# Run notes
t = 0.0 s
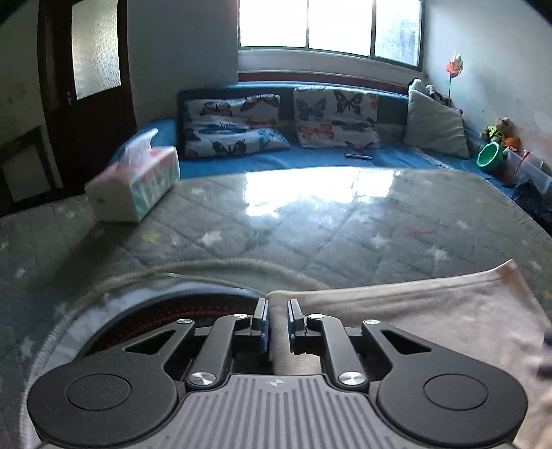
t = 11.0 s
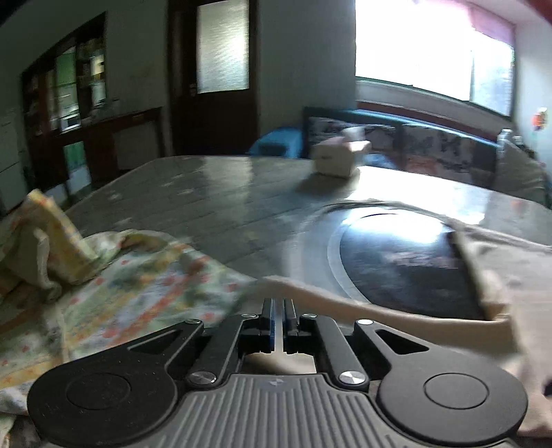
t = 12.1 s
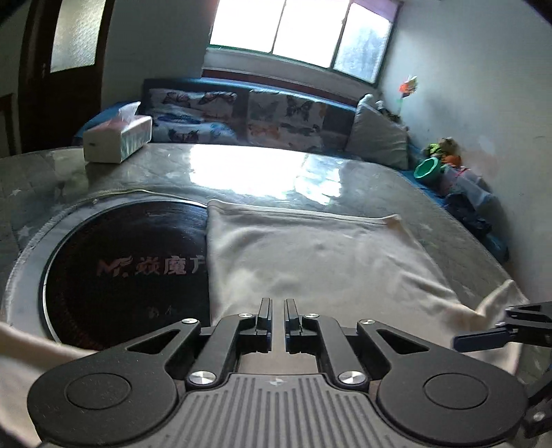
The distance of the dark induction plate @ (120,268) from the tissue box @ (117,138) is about 244 mm.
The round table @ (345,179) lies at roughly 493 mm from the camera.
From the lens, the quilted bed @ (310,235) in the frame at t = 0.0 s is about 267 mm away.
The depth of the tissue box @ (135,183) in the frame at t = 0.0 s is 255 mm.
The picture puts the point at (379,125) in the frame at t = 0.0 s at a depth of 1610 mm.
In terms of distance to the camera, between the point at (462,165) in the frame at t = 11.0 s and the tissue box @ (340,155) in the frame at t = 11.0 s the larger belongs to the point at (462,165) in the frame at t = 11.0 s.
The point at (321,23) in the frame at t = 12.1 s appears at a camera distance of 1947 mm.
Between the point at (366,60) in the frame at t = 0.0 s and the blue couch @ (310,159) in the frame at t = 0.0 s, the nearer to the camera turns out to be the blue couch @ (310,159) in the frame at t = 0.0 s.
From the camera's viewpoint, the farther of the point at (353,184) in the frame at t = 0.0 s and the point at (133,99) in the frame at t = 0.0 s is the point at (133,99) in the frame at t = 0.0 s.
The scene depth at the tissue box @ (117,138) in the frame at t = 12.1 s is 323 mm.
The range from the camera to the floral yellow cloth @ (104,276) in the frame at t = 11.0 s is 214 mm.
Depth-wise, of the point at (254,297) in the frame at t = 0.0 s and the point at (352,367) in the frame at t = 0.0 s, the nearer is the point at (352,367) in the frame at t = 0.0 s.
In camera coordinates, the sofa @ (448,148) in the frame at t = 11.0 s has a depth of 1470 mm.
